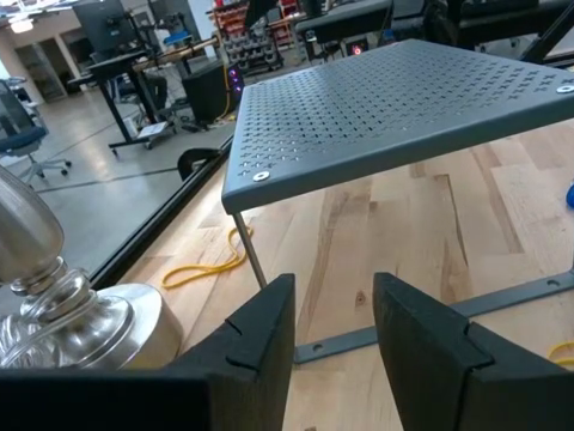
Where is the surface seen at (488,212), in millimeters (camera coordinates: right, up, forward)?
(188, 3, 353)

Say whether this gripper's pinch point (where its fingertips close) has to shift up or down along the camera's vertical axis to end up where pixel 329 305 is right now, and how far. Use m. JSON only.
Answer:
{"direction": "down", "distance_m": 0.052}

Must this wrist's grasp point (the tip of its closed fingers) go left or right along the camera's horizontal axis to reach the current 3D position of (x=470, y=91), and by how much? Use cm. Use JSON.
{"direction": "right", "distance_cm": 9.8}

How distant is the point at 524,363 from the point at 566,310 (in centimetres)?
23.7

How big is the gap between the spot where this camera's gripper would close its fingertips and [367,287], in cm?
21.6

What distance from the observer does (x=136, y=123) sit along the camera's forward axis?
15.840ft

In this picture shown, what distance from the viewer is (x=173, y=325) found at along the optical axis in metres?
0.322

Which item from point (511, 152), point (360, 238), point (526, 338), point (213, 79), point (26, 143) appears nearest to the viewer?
point (526, 338)

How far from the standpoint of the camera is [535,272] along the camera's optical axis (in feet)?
0.911

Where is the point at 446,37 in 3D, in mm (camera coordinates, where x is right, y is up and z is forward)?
(261, 290, 620)

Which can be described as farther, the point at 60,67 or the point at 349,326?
the point at 60,67

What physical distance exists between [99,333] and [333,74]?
0.303 meters

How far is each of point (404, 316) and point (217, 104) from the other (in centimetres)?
474.9

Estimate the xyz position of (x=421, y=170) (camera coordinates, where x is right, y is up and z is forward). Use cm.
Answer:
(16.0, 5.3, 45.4)

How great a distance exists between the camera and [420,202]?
1.307 feet

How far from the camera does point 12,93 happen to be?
11.995 feet

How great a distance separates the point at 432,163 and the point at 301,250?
20.2 cm

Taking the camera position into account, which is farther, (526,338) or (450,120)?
(526,338)

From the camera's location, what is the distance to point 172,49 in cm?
434.1

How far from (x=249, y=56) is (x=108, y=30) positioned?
1702 millimetres

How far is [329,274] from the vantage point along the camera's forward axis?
0.341 metres

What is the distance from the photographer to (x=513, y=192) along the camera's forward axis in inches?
14.54

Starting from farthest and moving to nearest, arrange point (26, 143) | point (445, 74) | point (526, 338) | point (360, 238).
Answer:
point (26, 143) > point (360, 238) > point (445, 74) > point (526, 338)

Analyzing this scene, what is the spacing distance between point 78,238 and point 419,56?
9.930 ft

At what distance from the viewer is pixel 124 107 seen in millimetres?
5131

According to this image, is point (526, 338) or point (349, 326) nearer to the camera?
point (526, 338)

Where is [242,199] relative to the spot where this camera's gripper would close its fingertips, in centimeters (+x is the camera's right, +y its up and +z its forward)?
(-3.8, 2.9, 9.8)
